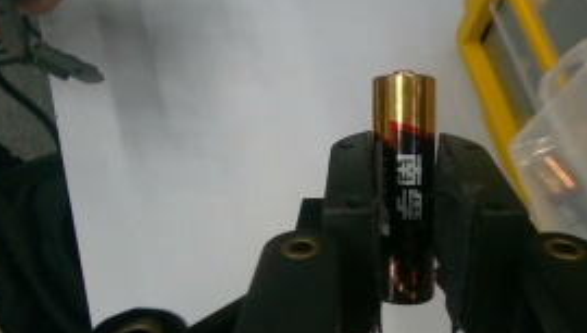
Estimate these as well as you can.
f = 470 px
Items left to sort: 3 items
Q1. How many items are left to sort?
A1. There are 3 items left to sort.

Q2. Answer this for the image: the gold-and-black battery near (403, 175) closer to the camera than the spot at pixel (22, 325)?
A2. yes

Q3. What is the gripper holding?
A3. The gripper is holding a battery.

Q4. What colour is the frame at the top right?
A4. Yellow

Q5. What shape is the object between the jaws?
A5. A cylinder

